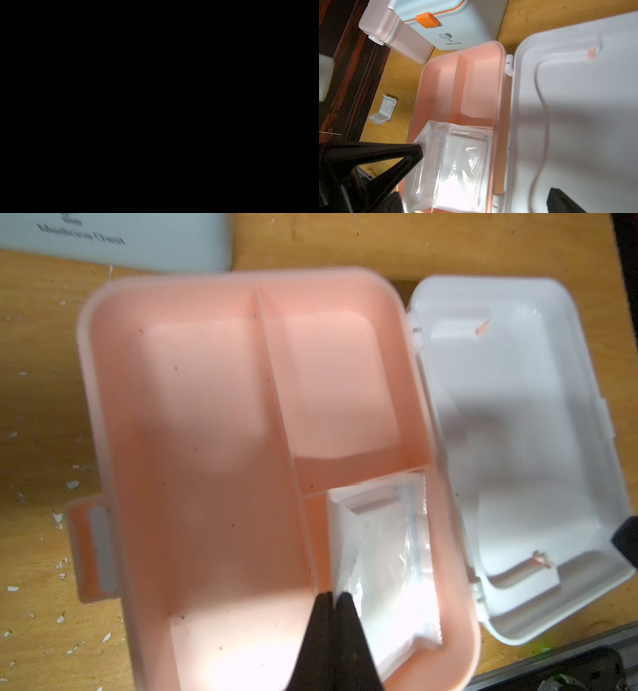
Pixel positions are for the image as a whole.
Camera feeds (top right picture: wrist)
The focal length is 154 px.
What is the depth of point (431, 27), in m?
0.356
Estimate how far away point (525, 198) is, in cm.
15.3
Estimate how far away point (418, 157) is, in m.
0.160
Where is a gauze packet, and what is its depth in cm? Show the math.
Position in the image: (454, 169)
Opposite edges: (443, 209), (452, 123)
Apparent size = √((452 - 443)² + (209 - 123)²) = 86 px
Actual size ≈ 9.6 cm
Depth = focal length · actual size / apparent size = 154 · 9.6 / 86 = 17.2 cm
